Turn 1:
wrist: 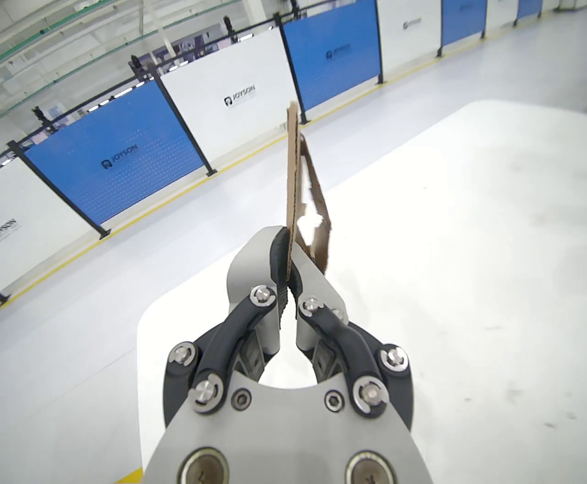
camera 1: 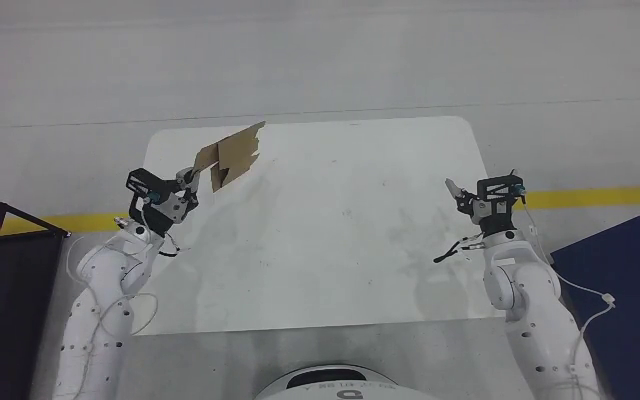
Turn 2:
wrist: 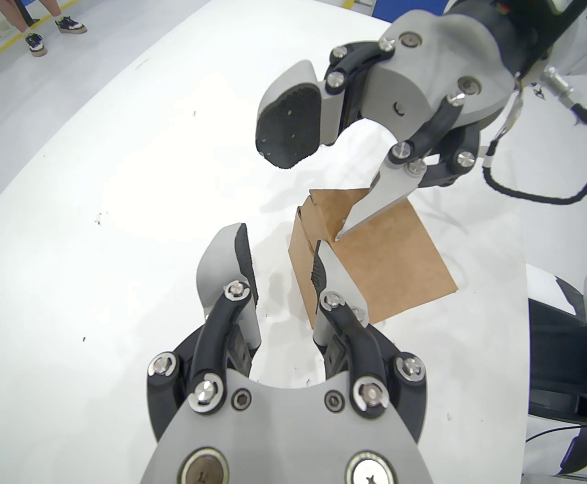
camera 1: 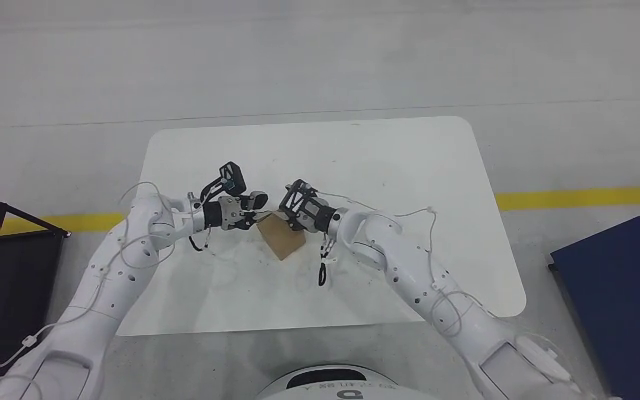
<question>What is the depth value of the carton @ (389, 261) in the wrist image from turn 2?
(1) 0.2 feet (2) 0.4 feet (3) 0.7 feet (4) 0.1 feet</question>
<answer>2</answer>
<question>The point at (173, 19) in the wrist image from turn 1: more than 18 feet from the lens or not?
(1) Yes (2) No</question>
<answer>2</answer>
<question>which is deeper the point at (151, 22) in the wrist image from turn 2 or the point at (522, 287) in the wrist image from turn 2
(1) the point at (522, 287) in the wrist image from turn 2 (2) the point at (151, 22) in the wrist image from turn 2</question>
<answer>2</answer>
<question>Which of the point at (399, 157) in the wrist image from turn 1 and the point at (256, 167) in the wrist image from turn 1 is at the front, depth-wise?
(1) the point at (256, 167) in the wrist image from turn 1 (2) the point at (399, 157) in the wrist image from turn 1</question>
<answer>2</answer>
